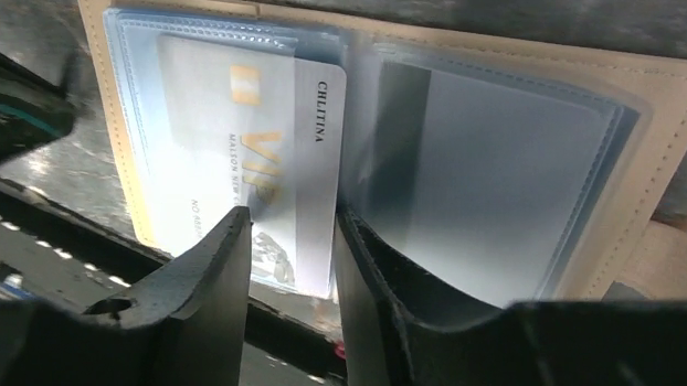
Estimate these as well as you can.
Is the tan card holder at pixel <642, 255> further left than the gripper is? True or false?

False.

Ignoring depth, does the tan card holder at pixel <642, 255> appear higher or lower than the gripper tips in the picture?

Lower.

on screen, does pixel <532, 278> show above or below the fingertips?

Below.

